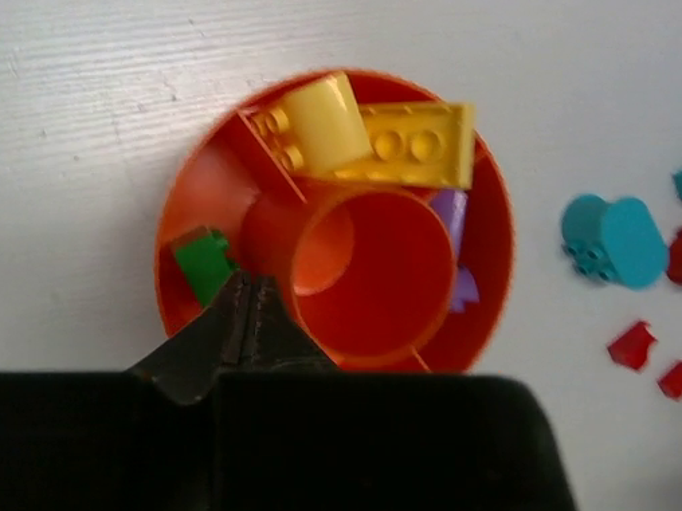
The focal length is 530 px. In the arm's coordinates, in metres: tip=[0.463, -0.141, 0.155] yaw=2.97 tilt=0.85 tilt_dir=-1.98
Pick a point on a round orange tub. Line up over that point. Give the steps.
Round orange tub: pixel (359, 259)
Going straight down, the gripper lands at: (218, 255)
Gap right in the image ~ 0.076 m
Gap up in the image ~ -0.008 m
Image right, in the arm's axes = (cos(yaw), sin(yaw)) = (cos(2.97), sin(2.97)) = (-0.985, 0.171)
Image up, in the arm's axes = (-sin(yaw), cos(yaw)) = (-0.171, -0.985)
Move = gap right * image right + gap up * image up = 0.076 * (-0.985, 0.171) + (-0.008) * (-0.171, -0.985) = (-0.073, 0.021) m
New position = tip + move = (0.463, -0.141) + (-0.073, 0.021) = (0.390, -0.120) m
Distance to move = sqrt((-0.073)**2 + 0.021**2) = 0.076 m
Lined up before the move (within 0.02 m)? 0.076 >= 0.02, so no
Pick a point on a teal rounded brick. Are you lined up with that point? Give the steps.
Teal rounded brick: pixel (612, 239)
Going straight down, the gripper lands at: (218, 255)
Gap right in the image ~ 0.244 m
Gap up in the image ~ -0.002 m
Image right, in the arm's axes = (cos(yaw), sin(yaw)) = (cos(2.97), sin(2.97)) = (-0.985, 0.171)
Image up, in the arm's axes = (-sin(yaw), cos(yaw)) = (-0.171, -0.985)
Move = gap right * image right + gap up * image up = 0.244 * (-0.985, 0.171) + (-0.002) * (-0.171, -0.985) = (-0.240, 0.044) m
New position = tip + move = (0.463, -0.141) + (-0.240, 0.044) = (0.223, -0.097) m
Distance to move = sqrt((-0.240)**2 + 0.044**2) = 0.244 m
Lined up (within 0.02 m)? 0.244 >= 0.02, so no
